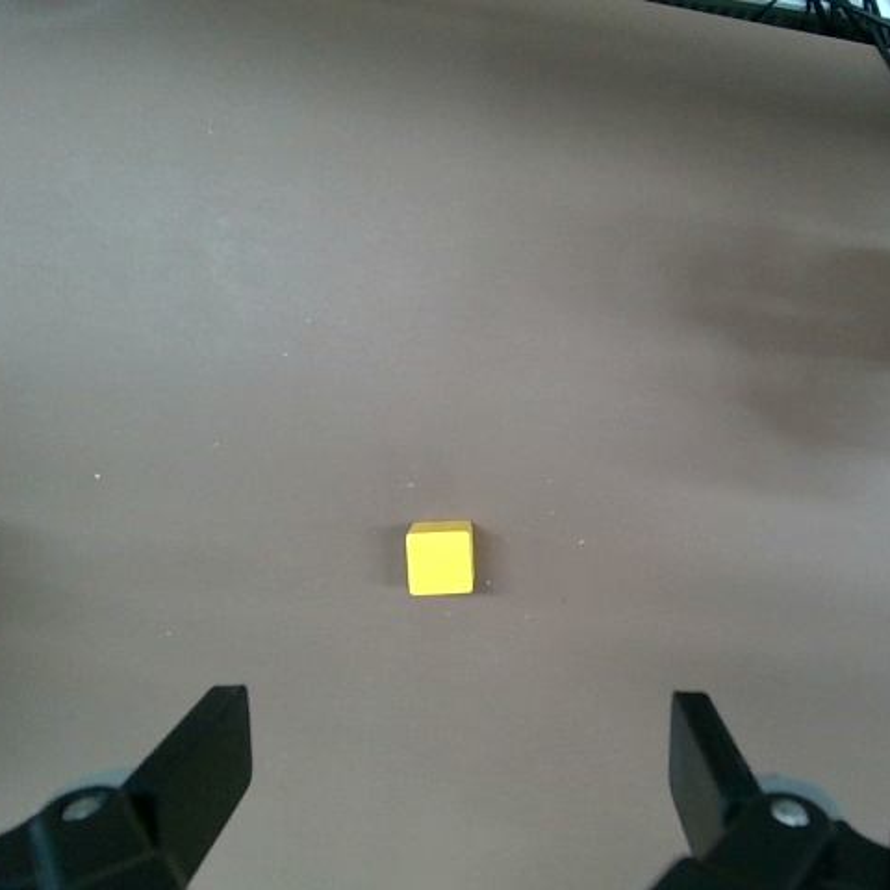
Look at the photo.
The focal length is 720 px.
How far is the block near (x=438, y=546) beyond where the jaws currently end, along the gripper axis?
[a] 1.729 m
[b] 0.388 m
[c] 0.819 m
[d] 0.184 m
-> b
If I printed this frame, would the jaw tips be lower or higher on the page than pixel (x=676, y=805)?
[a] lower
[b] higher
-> b
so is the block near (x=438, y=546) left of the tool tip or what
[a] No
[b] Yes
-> b
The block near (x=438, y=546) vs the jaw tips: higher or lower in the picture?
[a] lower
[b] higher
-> b
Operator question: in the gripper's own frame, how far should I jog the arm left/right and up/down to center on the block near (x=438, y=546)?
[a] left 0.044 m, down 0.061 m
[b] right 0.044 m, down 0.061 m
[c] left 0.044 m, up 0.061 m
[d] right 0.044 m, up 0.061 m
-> a
